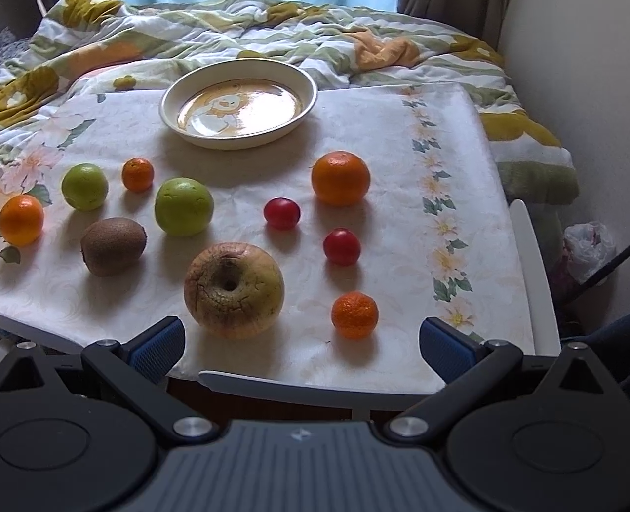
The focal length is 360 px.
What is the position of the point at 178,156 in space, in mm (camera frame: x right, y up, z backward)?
(-156, 113, -391)

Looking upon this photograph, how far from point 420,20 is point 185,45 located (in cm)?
85.7

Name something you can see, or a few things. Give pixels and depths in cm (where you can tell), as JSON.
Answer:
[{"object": "wall", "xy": [614, 53]}, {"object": "kiwi", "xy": [112, 246], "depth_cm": 27.9}, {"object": "wrinkled yellow apple", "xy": [233, 290], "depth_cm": 24.5}, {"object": "cream plate", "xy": [239, 105], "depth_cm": 44.1}, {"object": "floral-clothed table", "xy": [393, 137], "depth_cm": 42.1}, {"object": "plastic bag", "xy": [587, 251], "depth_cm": 66.3}]

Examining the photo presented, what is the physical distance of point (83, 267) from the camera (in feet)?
0.990

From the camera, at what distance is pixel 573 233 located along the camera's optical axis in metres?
0.700

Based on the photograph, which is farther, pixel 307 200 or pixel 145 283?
pixel 307 200

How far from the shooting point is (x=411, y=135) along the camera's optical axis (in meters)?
0.427

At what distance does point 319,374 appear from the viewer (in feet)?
0.858

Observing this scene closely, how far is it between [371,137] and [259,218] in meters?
0.175

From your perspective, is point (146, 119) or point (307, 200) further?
point (146, 119)

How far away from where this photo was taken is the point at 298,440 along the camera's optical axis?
0.184 feet

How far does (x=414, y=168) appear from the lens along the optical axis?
393 millimetres

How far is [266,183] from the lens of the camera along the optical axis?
36.9 centimetres

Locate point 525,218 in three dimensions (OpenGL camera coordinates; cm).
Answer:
(20.1, 3.3, -31.0)

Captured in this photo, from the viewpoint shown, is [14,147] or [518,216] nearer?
[518,216]

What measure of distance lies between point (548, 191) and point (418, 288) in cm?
44.5

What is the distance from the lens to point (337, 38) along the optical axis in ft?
2.871

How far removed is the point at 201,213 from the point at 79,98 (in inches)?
15.88
